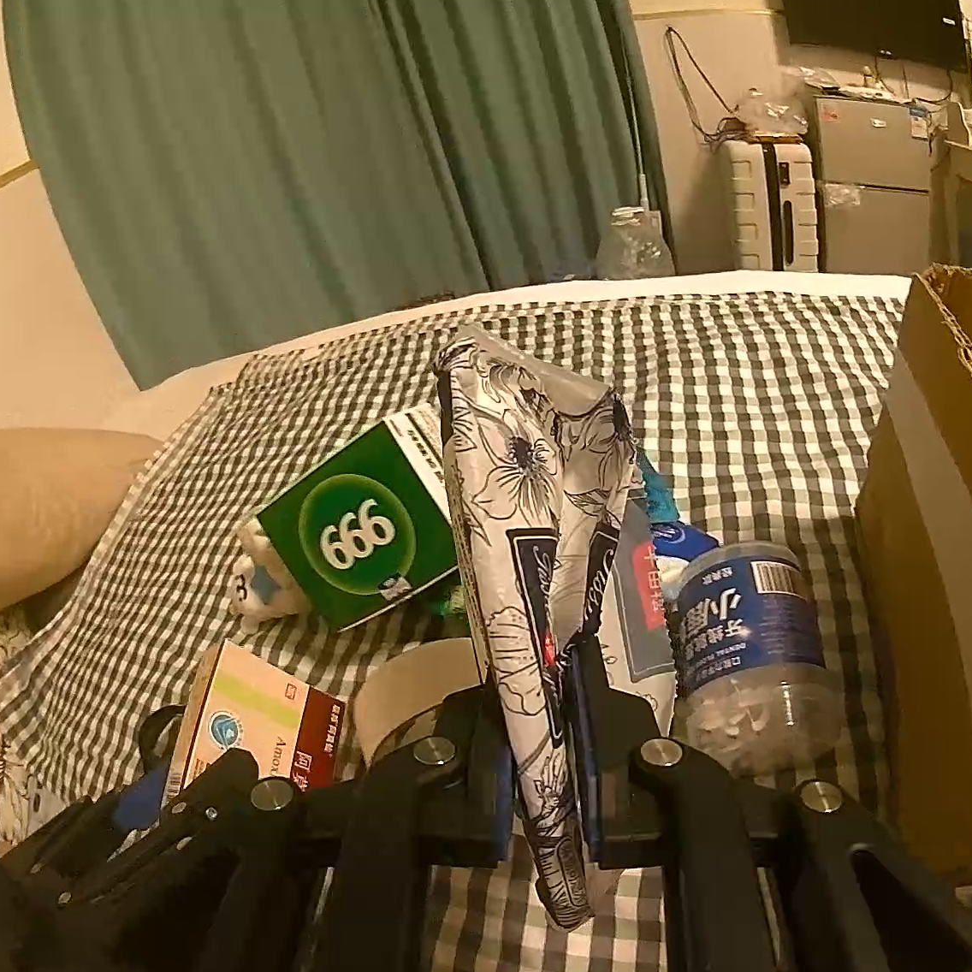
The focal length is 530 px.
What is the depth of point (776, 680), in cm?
17.6
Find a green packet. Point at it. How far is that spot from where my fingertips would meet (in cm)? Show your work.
Where the fingertips would meet: at (548, 659), depth ≈ 12.9 cm
Green packet: at (362, 530), depth ≈ 23.8 cm
Forward = object depth − fingertip depth = 23.8 − 12.9 = 10.9 cm
Right of the fingertips ≈ -8.6 cm
Down from the fingertips ≈ -2.8 cm
Distance = √(forward² + right² + down²) = √(10.9² + (-8.6)² + (-2.8)²) = 14.2 cm
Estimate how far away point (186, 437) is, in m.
0.562
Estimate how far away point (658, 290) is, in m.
0.511
